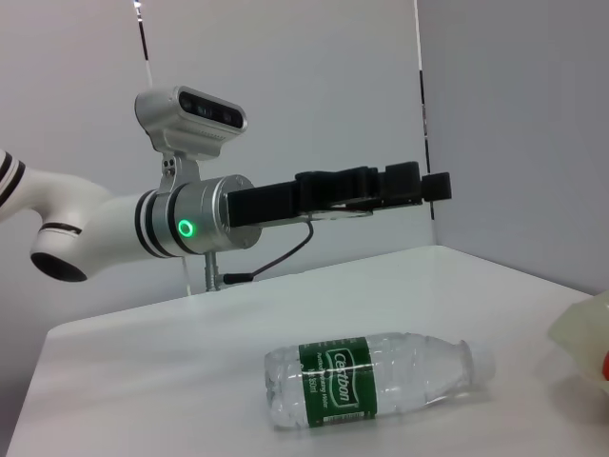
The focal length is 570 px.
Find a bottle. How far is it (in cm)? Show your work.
Pixel: (347, 380)
Endpoints: (267, 391), (493, 360)
Span in pixels = √((493 - 267)² + (391 - 360)²) = 228 px
Actual span ≈ 17.5 cm
Distance from the camera = focal length · actual span / span in pixels = 570 · 17.5 / 228 = 43.8 cm
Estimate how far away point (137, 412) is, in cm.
51.0
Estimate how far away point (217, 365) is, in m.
0.590
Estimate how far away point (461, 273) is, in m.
0.787
